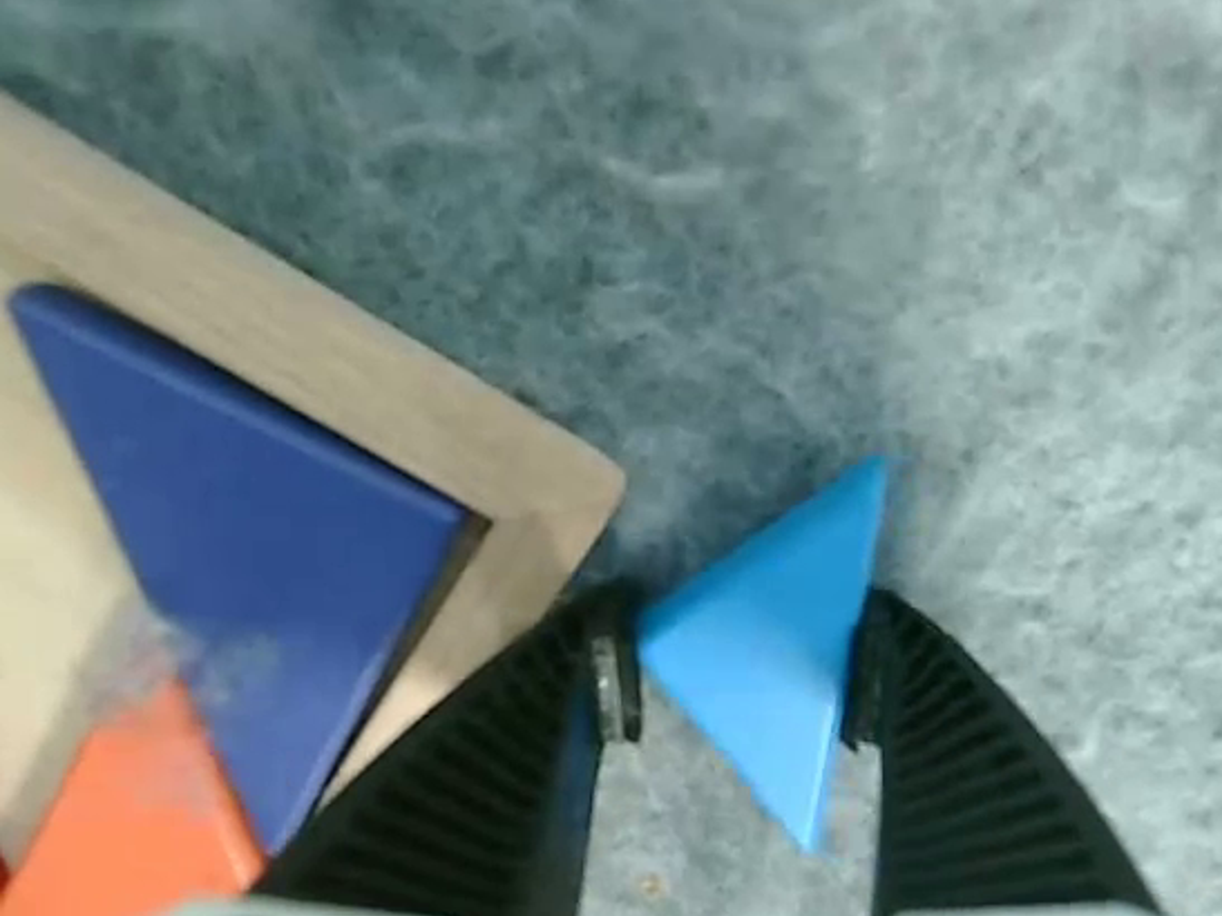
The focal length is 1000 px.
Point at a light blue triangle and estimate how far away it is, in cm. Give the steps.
Location: (760, 619)
Edge pixels: (645, 619), (849, 656)
Size in the image = √((849 - 645)² + (656 - 619)²) = 207 px
Actual size ≈ 2.3 cm
Distance = focal length × actual size / size in the image = 1000 × 2.3 / 207 = 11.1 cm
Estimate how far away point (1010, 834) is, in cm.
8.4
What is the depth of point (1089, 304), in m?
0.109
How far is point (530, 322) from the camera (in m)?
0.109
